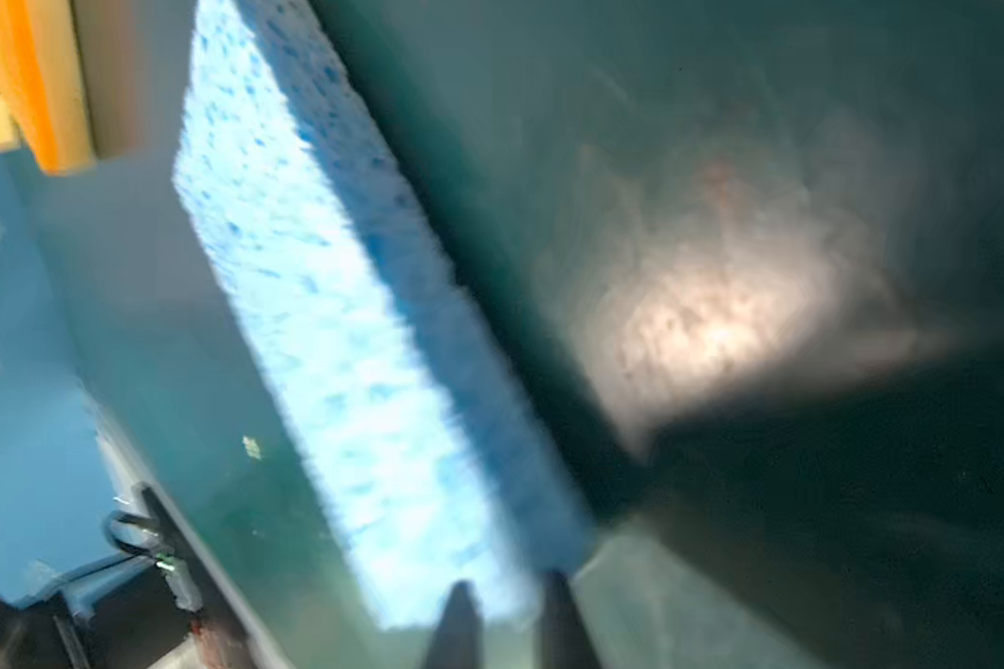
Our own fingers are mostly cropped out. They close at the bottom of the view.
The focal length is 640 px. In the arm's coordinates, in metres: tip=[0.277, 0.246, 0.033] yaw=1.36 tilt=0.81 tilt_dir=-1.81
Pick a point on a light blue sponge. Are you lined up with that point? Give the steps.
Light blue sponge: at (425, 447)
Where the gripper would land if lowered straight down: (572, 534)
Offset right in the image: about -0.020 m
Offset up in the image: about 0.013 m
Image right, in the arm's axes = (cos(yaw), sin(yaw)) = (cos(1.36), sin(1.36)) = (0.209, 0.978)
Image up, in the arm's axes = (-sin(yaw), cos(yaw)) = (-0.978, 0.209)
Move = offset right * image right + offset up * image up = -0.020 * (0.209, 0.978) + 0.013 * (-0.978, 0.209) = (-0.017, -0.017) m
Target = tip + move = (0.277, 0.246) + (-0.017, -0.017) = (0.260, 0.229) m
Distance to move = sqrt((-0.017)^2 + (-0.017)^2) = 0.024 m
Lined up (within 0.02 m)? 0.024 >= 0.02, so no
